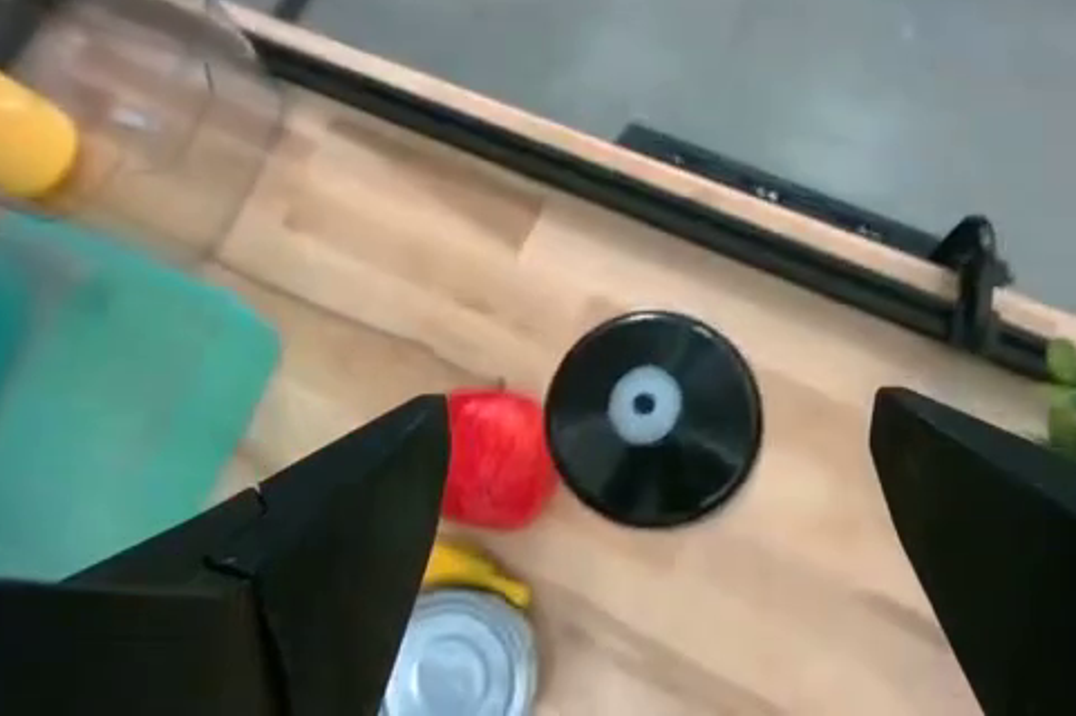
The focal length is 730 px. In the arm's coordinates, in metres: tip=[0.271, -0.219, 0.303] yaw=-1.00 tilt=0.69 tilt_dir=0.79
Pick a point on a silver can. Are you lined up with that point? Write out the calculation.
Silver can: pixel (466, 667)
Spot straight below the gripper: (711, 485)
Offset right in the picture ≈ -0.137 m
Offset up in the picture ≈ -0.078 m
Picture right, in the arm's axes = (cos(yaw), sin(yaw)) = (cos(-1.00), sin(-1.00)) = (0.540, -0.841)
Picture up, in the arm's axes = (-sin(yaw), cos(yaw)) = (0.841, 0.540)
Move = offset right · picture right + offset up · picture up = -0.137 · (0.540, -0.841) + (-0.078) · (0.841, 0.540) = (-0.140, 0.073) m
Goal = tip + move = (0.271, -0.219) + (-0.140, 0.073) = (0.131, -0.146) m
Distance to move = √((-0.140)² + 0.073²) = 0.158 m
Lined up (within 0.02 m)? 0.158 ≥ 0.02, so no
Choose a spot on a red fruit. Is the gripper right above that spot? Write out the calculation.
Red fruit: pixel (502, 482)
Spot straight below the gripper: (711, 485)
Offset right in the picture ≈ -0.107 m
Offset up in the picture ≈ 0.013 m
Picture right, in the arm's axes = (cos(yaw), sin(yaw)) = (cos(-1.00), sin(-1.00)) = (0.540, -0.841)
Picture up, in the arm's axes = (-sin(yaw), cos(yaw)) = (0.841, 0.540)
Move = offset right · picture right + offset up · picture up = -0.107 · (0.540, -0.841) + 0.013 · (0.841, 0.540) = (-0.047, 0.097) m
Goal = tip + move = (0.271, -0.219) + (-0.047, 0.097) = (0.224, -0.122) m
Distance to move = √((-0.047)² + 0.097²) = 0.108 m
Lined up (within 0.02 m)? 0.108 ≥ 0.02, so no
